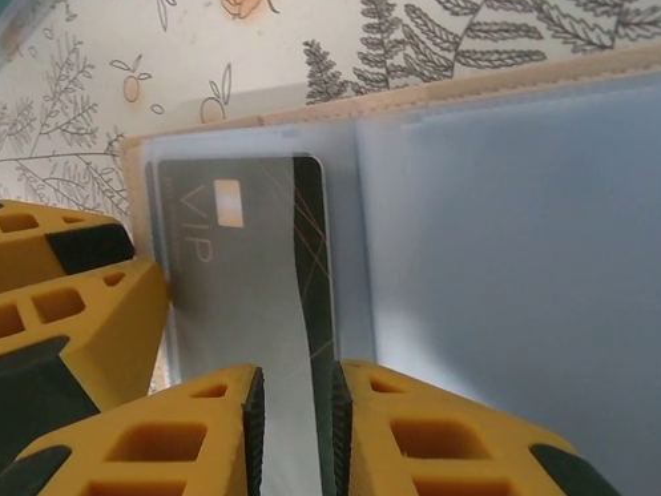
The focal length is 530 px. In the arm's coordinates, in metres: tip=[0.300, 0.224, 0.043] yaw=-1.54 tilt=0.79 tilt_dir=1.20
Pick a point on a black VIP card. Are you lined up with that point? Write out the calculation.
Black VIP card: at (245, 218)
Spot straight below the gripper: (364, 349)
Gap right in the picture ≈ -0.029 m
Gap up in the picture ≈ 0.024 m
Picture right, in the arm's axes = (cos(yaw), sin(yaw)) = (cos(-1.54), sin(-1.54)) = (0.031, -1.000)
Picture up, in the arm's axes = (-sin(yaw), cos(yaw)) = (1.000, 0.031)
Move = gap right * picture right + gap up * picture up = -0.029 * (0.031, -1.000) + 0.024 * (1.000, 0.031) = (0.023, 0.030) m
Goal = tip + move = (0.300, 0.224) + (0.023, 0.030) = (0.323, 0.254) m
Length of the move = sqrt(0.023^2 + 0.030^2) = 0.038 m
Lined up (within 0.02 m)? 0.038 >= 0.02, so no
